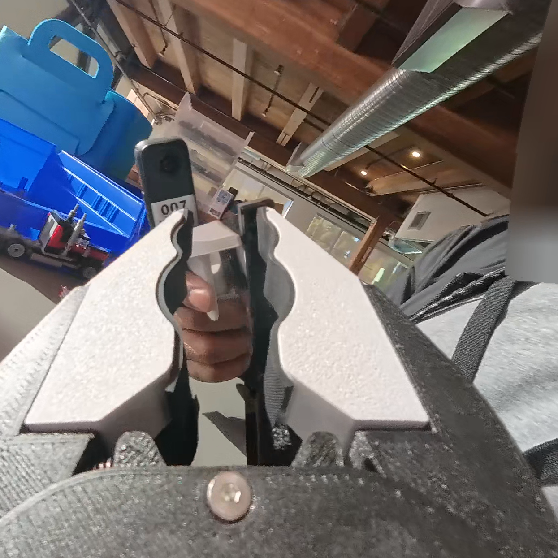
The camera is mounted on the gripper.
Operator: From where this photo was taken, how far away is pixel <299, 555>? Reply in plain English.
Robot: It's roughly 4.8 centimetres from the lens.
Operator: Estimate the camera's range to the blue bin located at <22, 175>. Reply in plain English.
Robot: I'd estimate 57.4 centimetres.
Operator: Which one is less deep in the scene, the thin black bar located at <252, 310> or the light blue bag located at <59, 91>? Reply in plain English.
Robot: That would be the thin black bar.
